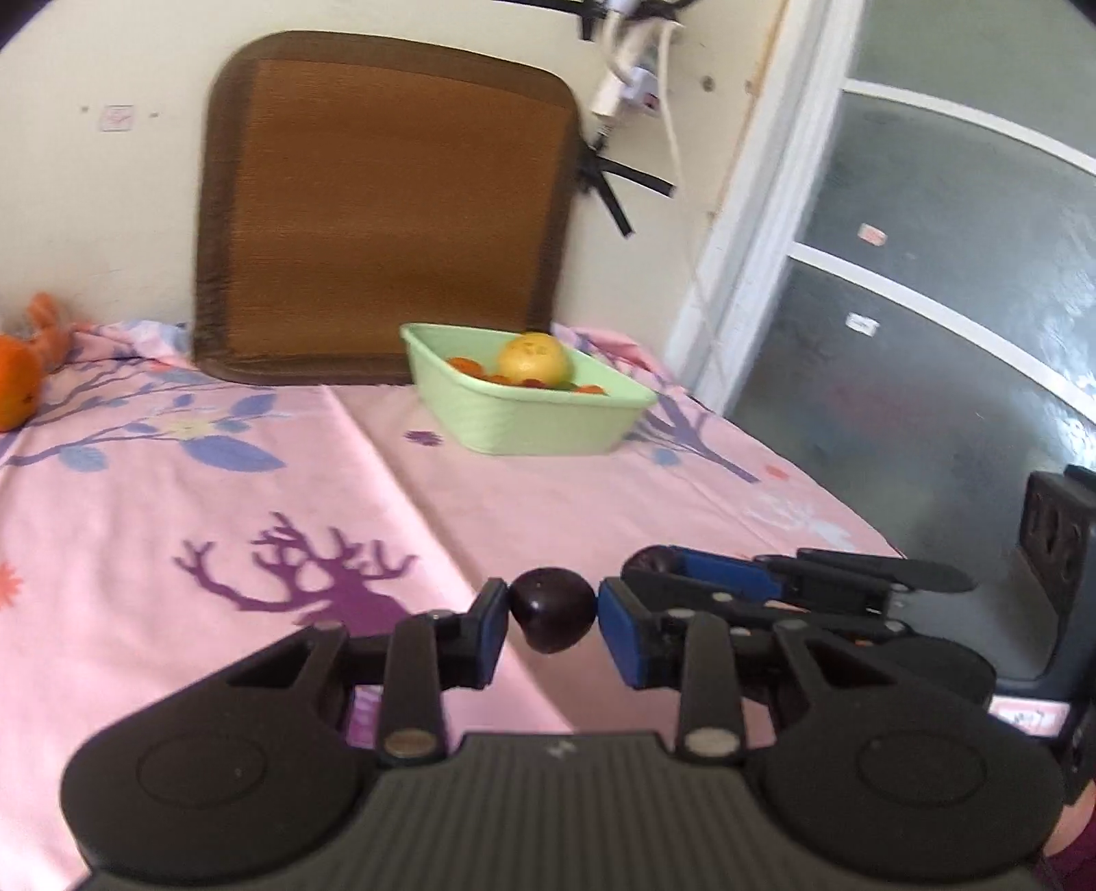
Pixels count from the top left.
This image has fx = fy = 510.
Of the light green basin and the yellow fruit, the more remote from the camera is the yellow fruit.
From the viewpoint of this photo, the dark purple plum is 13.9 cm away.
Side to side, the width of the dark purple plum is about 2.3 cm.
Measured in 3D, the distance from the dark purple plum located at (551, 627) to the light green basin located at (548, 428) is 22.3 cm.
